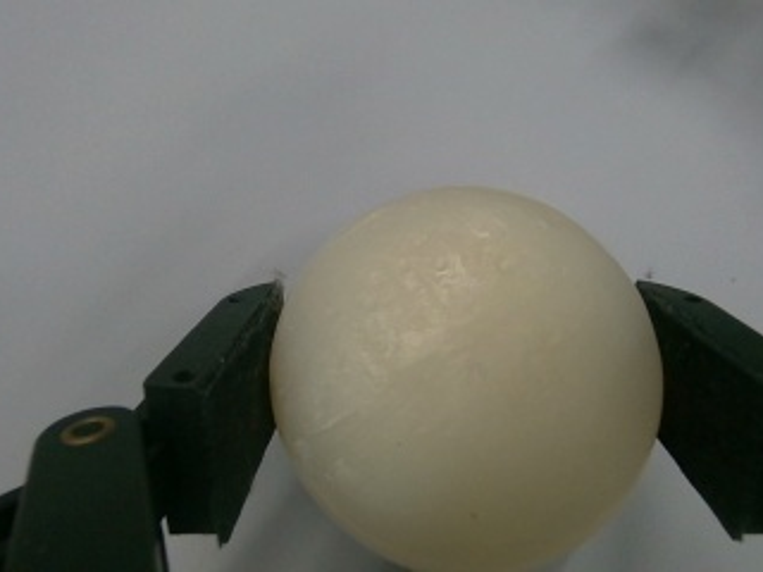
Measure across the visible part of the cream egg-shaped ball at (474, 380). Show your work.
Actual span ≈ 6.1 cm
Opposite edges: (273, 380), (661, 380)
Span in the image = 661 − 273 = 388 px
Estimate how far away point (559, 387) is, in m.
0.07
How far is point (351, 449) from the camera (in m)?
0.07
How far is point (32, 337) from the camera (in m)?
0.13
